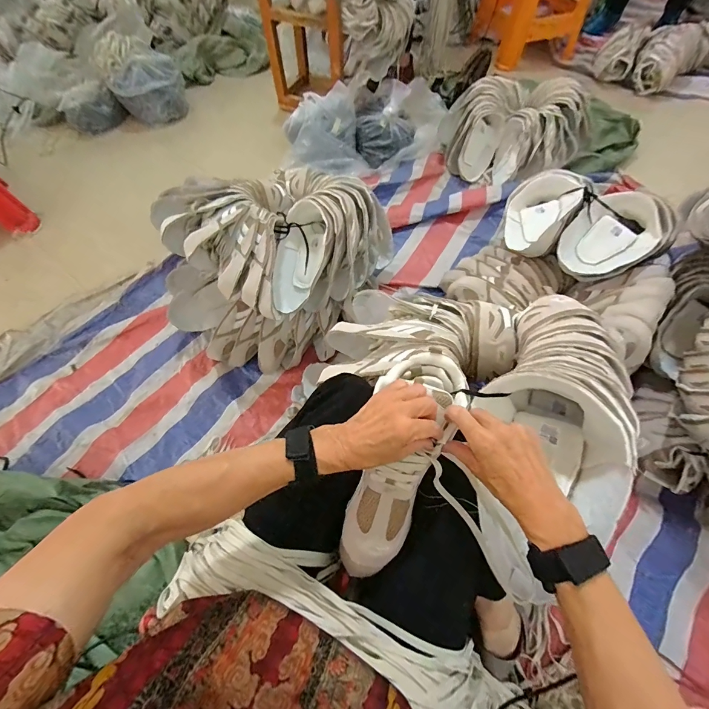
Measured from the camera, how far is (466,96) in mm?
1138

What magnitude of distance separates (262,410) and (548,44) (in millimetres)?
1895

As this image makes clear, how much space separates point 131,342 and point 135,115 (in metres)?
1.06

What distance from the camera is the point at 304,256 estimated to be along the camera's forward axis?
2.557ft

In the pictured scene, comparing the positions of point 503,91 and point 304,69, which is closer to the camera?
point 503,91

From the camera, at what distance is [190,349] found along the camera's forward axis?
88.4 cm

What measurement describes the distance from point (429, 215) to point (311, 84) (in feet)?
2.88

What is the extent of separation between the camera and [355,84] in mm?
1235

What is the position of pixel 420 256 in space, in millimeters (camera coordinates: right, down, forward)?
(198, -296, 1019)

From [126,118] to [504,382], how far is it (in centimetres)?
173.4

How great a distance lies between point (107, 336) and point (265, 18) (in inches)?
44.42

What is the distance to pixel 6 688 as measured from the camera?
0.16m

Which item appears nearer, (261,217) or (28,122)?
(261,217)

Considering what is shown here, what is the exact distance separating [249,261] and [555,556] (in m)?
0.67

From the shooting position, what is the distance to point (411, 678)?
1.029 feet

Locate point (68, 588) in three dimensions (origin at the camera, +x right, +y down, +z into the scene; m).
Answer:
(-0.175, 0.143, 0.207)

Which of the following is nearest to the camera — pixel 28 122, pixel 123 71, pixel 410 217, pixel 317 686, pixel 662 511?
pixel 317 686

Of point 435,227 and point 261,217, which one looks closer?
point 261,217

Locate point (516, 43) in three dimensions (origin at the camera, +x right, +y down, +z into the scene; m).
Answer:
(0.696, -1.336, 1.454)

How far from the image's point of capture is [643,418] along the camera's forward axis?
27.00 inches

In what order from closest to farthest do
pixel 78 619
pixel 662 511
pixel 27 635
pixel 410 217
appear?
pixel 27 635, pixel 78 619, pixel 662 511, pixel 410 217

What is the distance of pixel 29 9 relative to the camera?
56.67 inches

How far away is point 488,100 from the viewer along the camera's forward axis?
106.9 cm
